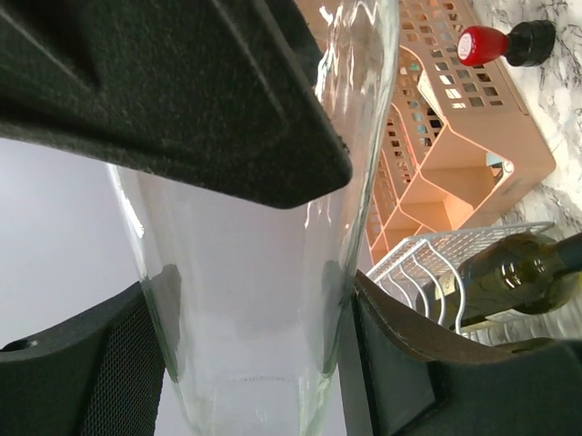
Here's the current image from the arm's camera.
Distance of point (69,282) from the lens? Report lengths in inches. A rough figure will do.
25
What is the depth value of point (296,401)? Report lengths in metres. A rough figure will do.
0.11
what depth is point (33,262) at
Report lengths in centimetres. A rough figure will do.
65
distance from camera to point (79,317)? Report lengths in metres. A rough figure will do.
0.09
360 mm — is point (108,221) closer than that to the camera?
Nope.
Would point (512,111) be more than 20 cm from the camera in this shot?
Yep.
